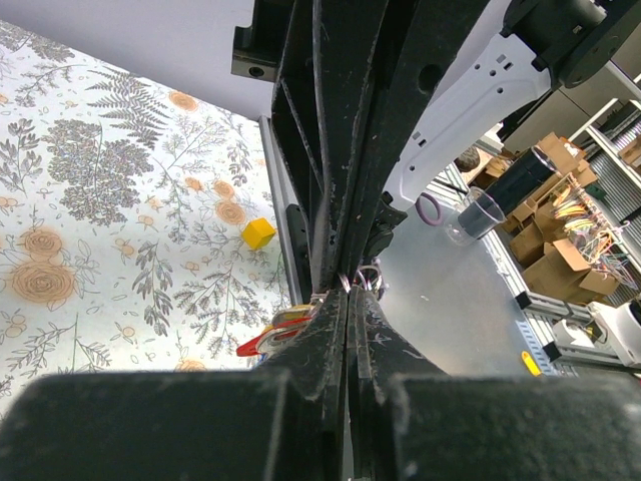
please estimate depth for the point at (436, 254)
75.4 centimetres

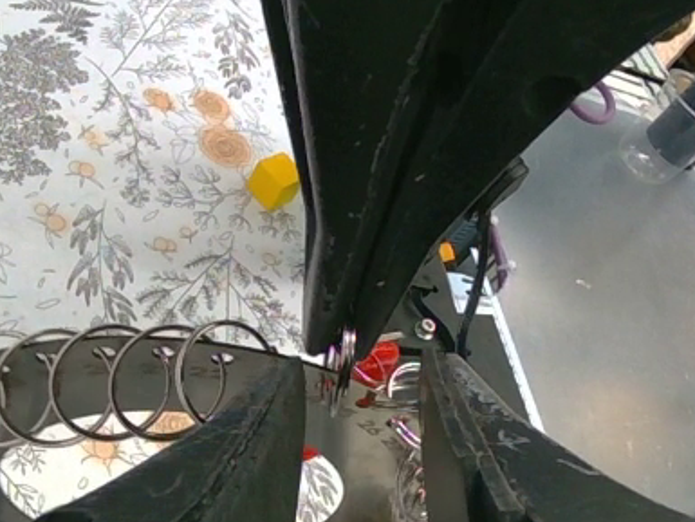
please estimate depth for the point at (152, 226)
47.1 centimetres

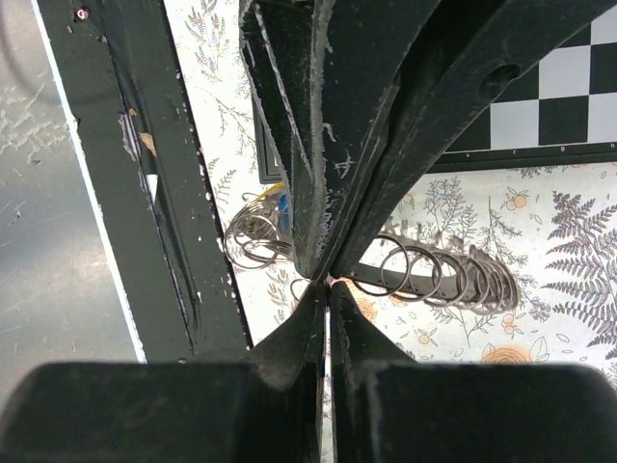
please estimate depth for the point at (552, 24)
6.9 centimetres

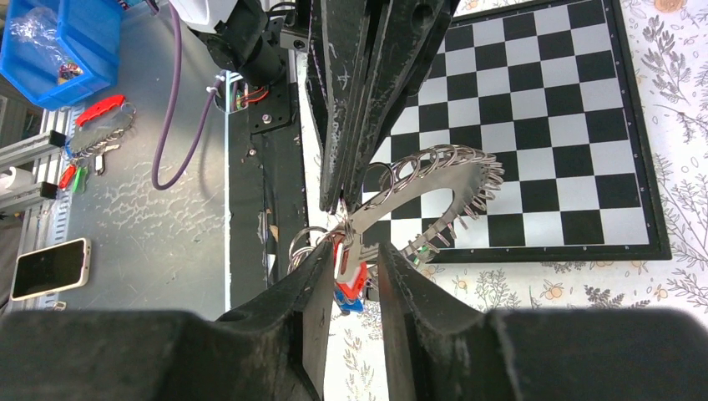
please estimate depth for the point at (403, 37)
13.2 centimetres

